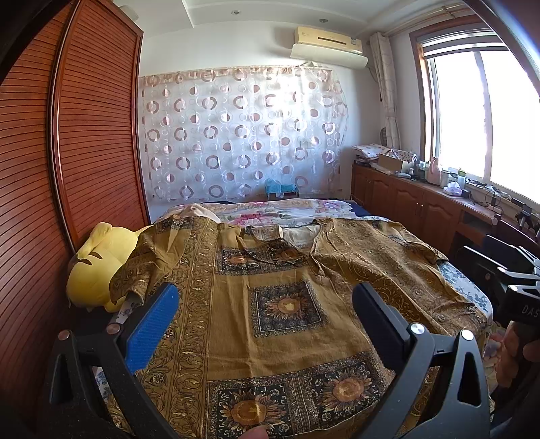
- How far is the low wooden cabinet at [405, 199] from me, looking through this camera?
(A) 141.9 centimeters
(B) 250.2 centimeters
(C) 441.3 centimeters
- (A) 141.9 centimeters
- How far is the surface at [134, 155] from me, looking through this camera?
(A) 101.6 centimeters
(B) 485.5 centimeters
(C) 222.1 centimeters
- (A) 101.6 centimeters
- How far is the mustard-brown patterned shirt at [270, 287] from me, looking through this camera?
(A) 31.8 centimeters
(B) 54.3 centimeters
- (A) 31.8 centimeters
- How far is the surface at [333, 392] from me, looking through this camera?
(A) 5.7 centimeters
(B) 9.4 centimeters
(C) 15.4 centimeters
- (C) 15.4 centimeters
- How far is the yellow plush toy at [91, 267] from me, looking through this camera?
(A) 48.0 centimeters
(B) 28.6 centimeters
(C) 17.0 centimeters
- (A) 48.0 centimeters
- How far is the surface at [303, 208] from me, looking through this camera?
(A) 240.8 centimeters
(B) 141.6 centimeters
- (B) 141.6 centimeters
